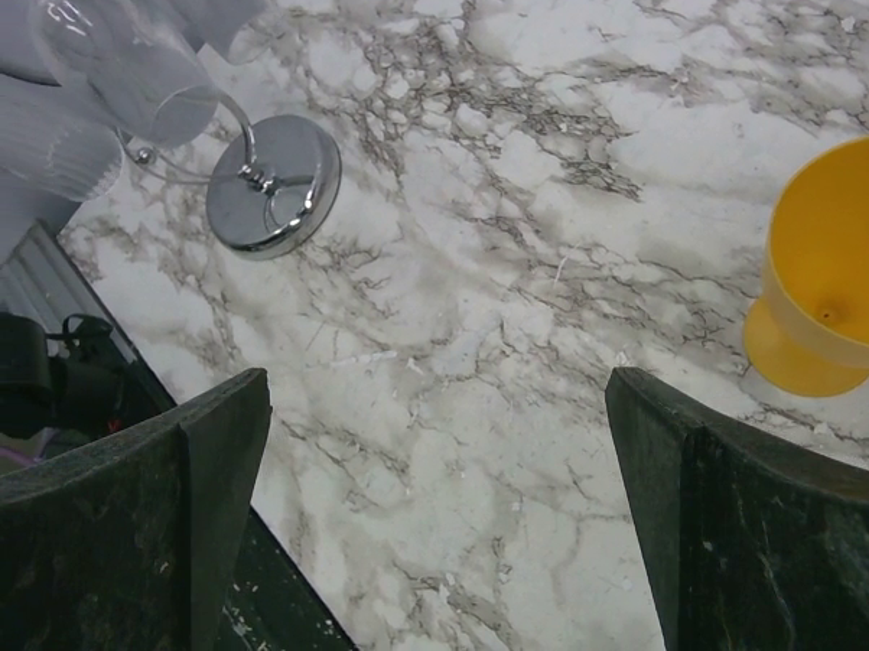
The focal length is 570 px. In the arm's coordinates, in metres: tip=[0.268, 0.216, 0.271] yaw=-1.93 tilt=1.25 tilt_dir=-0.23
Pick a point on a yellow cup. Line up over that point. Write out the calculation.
Yellow cup: pixel (823, 348)
Spot straight below the gripper: (593, 457)
Error right in the image ≈ 0.114 m
Error up in the image ≈ 0.025 m
Image right, in the arm's axes = (cos(yaw), sin(yaw)) = (cos(-1.93), sin(-1.93)) = (-0.352, -0.936)
Image up, in the arm's axes = (-sin(yaw), cos(yaw)) = (0.936, -0.352)
Move = error right × image right + error up × image up = 0.114 × (-0.352, -0.936) + 0.025 × (0.936, -0.352) = (-0.017, -0.116) m
Goal = tip + move = (0.268, 0.216) + (-0.017, -0.116) = (0.251, 0.100) m
Length of the move = √((-0.017)² + (-0.116)²) = 0.117 m
Lined up already (within 0.02 m)? 0.117 ≥ 0.02, so no
